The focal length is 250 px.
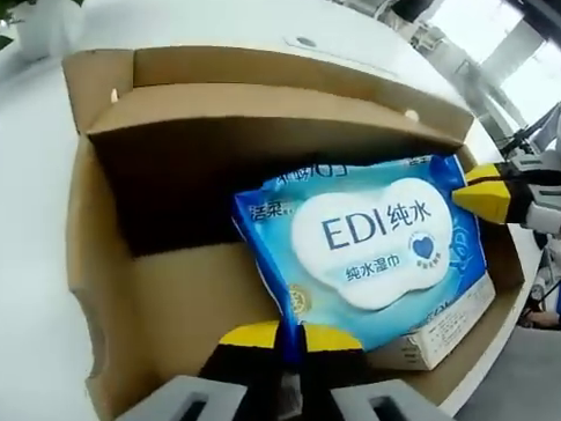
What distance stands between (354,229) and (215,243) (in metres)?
0.092

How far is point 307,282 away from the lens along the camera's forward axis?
116 mm

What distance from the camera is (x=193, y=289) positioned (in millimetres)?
144

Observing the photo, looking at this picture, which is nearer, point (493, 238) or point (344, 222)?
point (344, 222)

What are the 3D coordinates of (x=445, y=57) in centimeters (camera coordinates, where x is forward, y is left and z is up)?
(298.5, -294.6, 279.0)

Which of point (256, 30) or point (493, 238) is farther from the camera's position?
point (256, 30)

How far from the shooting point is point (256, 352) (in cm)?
7.9

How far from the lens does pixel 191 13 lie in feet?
1.088

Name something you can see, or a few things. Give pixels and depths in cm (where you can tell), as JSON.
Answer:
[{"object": "flat white carton", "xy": [449, 325], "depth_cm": 11.4}, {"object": "box", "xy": [200, 209], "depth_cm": 14.8}, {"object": "grey chair", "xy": [524, 394]}, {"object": "wipes pack", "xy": [374, 250], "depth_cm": 12.3}, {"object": "white table", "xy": [4, 209]}]

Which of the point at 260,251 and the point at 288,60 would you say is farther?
the point at 288,60

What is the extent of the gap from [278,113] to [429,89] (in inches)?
24.28

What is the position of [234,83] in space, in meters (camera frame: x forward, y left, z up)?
(0.220, 0.048, 0.128)

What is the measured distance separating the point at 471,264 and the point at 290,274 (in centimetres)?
13.3

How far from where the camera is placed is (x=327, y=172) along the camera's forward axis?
13.6 cm

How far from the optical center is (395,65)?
1.600ft

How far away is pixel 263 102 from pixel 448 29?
209.54 inches

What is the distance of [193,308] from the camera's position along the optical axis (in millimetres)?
139

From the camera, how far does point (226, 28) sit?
323 millimetres
